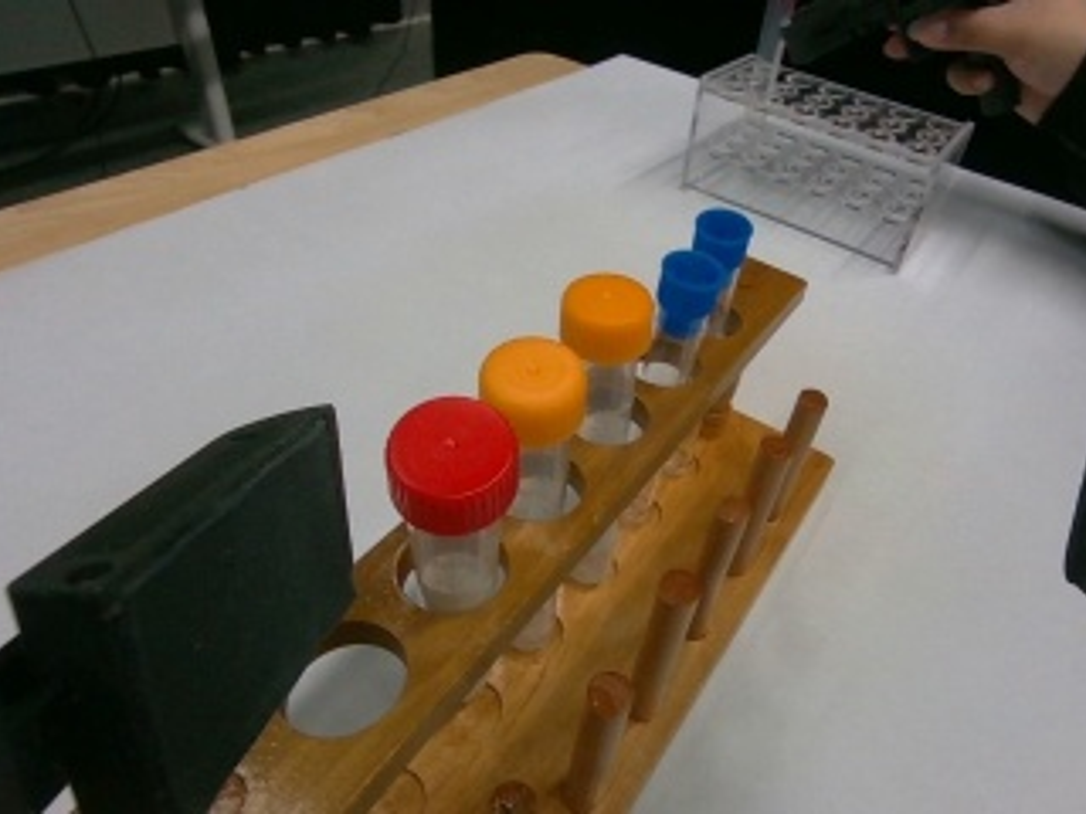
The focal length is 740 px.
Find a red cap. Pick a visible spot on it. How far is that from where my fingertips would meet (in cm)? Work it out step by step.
Where the fingertips would meet: pixel (700, 457), depth ≈ 11.4 cm
Red cap: pixel (449, 452), depth ≈ 11.8 cm
Forward = object depth − fingertip depth = 11.8 − 11.4 = 0.4 cm
Right of the fingertips ≈ -4.0 cm
Down from the fingertips ≈ 0.0 cm
Distance = √(forward² + right² + down²) = √(0.4² + (-4.0)² + 0.0²) = 4.0 cm
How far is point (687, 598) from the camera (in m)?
0.171
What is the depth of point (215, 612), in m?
0.063
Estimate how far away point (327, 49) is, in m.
2.351
